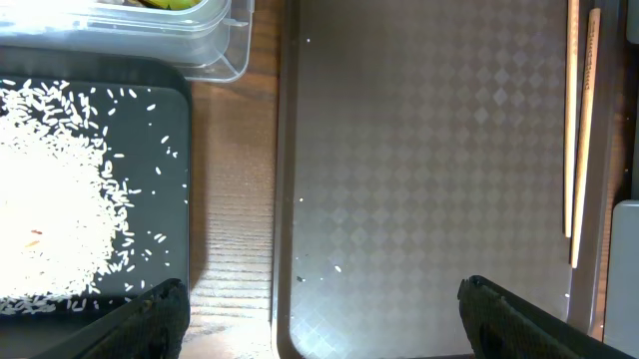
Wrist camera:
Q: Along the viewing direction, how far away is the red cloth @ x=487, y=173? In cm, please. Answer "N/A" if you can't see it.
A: N/A
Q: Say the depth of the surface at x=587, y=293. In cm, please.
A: roughly 31.1 cm
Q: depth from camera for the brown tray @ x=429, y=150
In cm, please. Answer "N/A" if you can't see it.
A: roughly 27.8 cm
